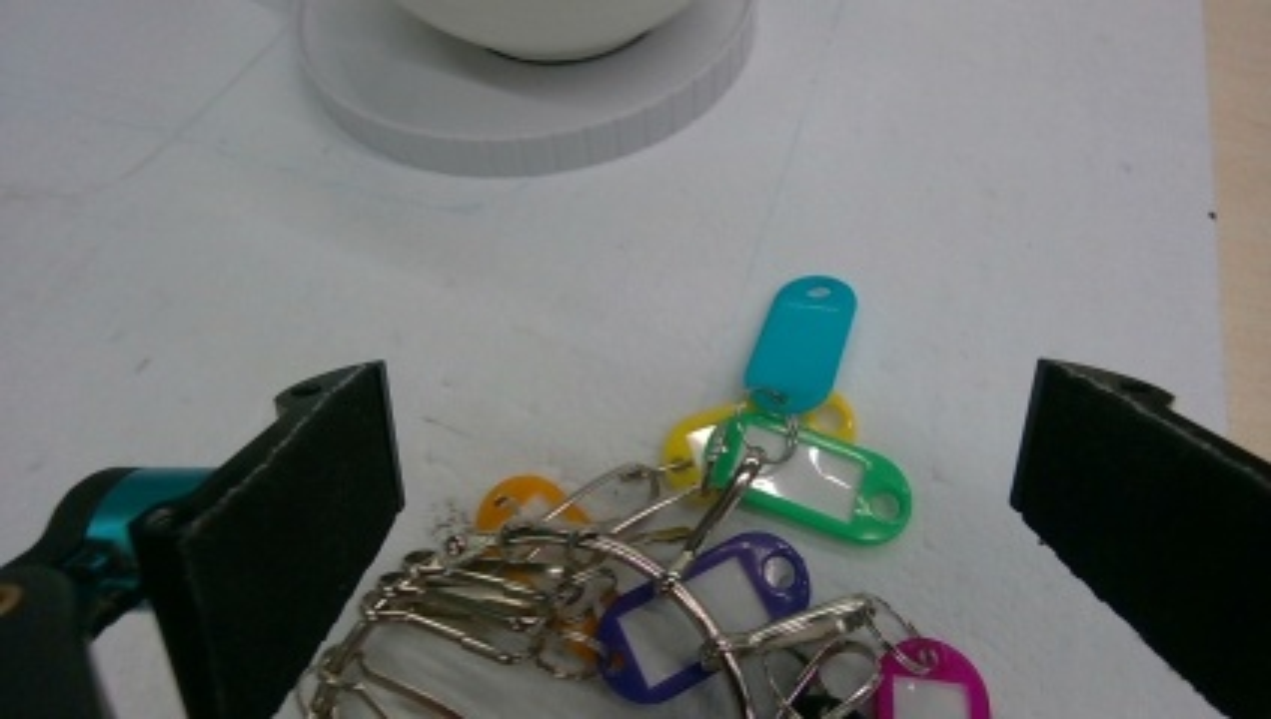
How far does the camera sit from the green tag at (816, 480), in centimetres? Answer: 14.8 cm.
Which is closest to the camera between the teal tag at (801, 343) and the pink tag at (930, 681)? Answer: The pink tag.
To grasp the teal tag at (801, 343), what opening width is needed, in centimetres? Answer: 2.1 cm.
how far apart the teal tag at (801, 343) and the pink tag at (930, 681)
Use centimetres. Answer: 7.8 cm.
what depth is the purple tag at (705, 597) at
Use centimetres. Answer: 13.3 cm.
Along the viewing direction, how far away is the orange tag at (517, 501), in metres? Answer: 0.147 m.
